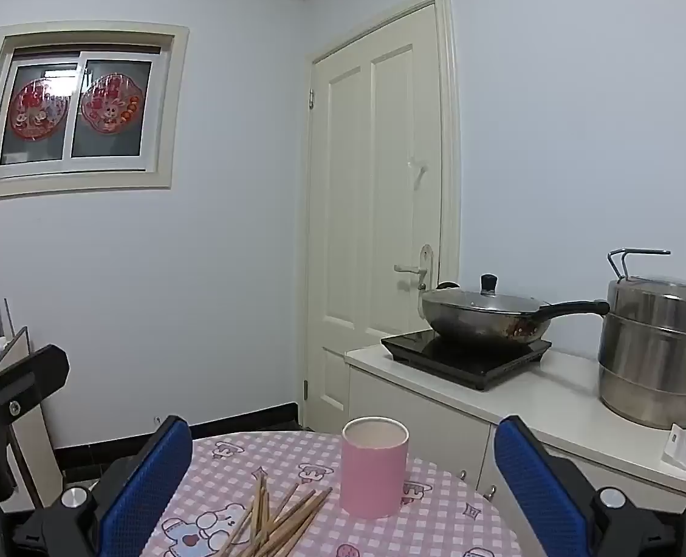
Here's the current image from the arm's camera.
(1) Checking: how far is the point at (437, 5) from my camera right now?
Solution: 113 cm
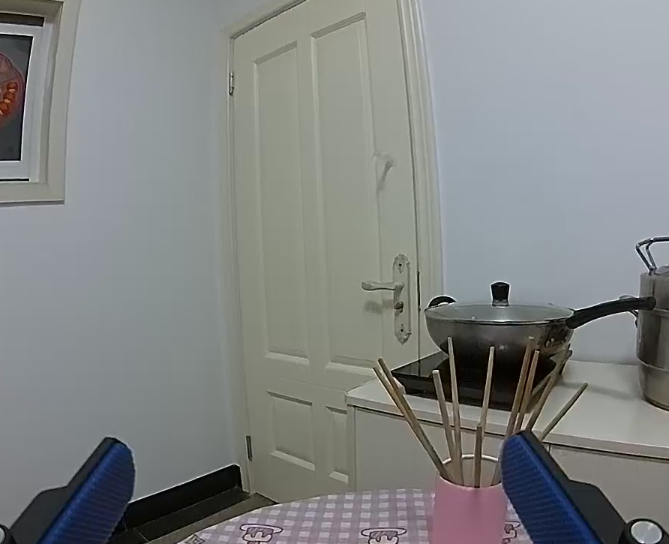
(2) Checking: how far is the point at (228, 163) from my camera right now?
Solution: 185 cm
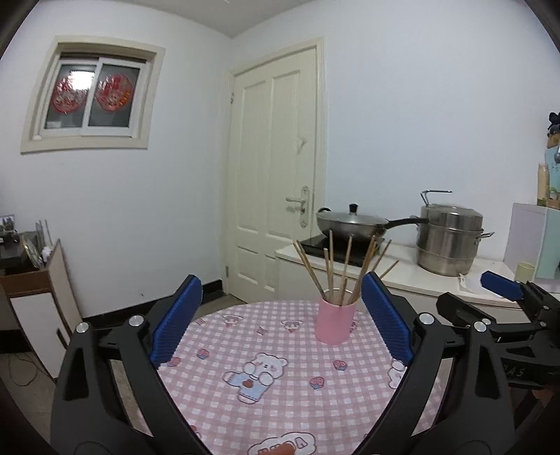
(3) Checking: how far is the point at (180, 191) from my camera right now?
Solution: 156 cm
